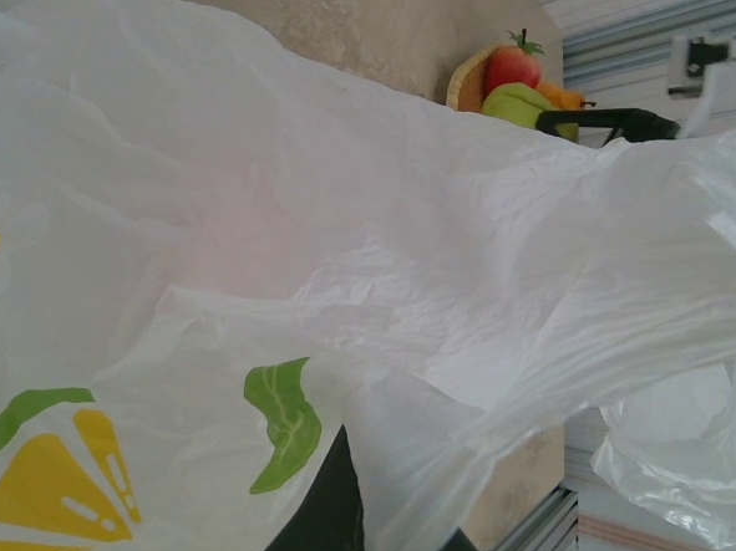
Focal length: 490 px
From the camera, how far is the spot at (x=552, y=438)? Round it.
0.71 meters

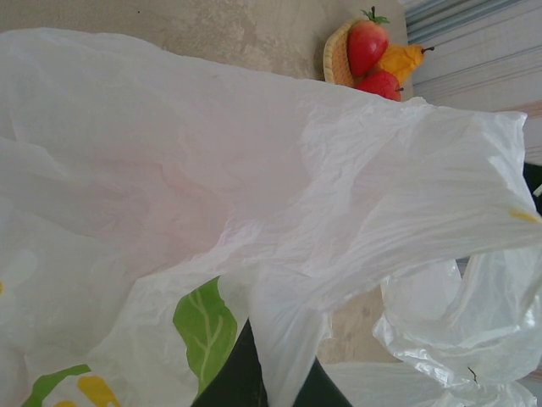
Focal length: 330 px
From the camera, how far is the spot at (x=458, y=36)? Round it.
0.71 meters

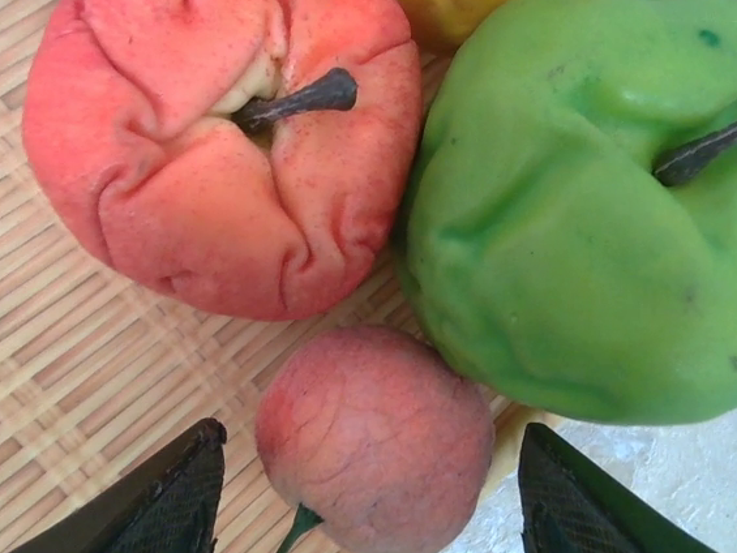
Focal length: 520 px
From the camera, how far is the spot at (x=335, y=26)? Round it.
0.07 meters

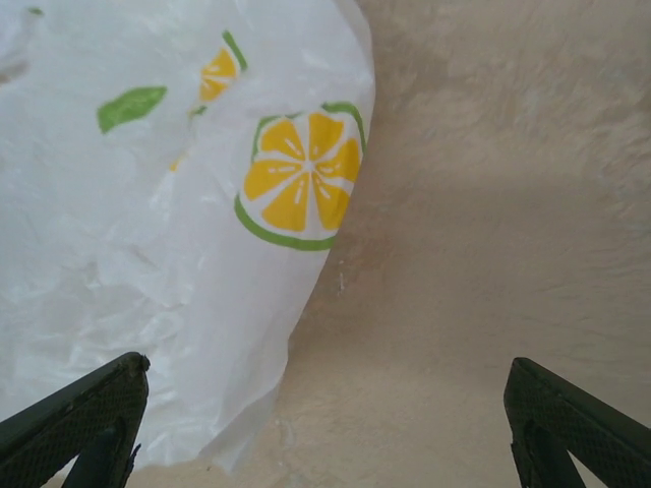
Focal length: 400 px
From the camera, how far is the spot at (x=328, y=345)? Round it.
0.20 meters

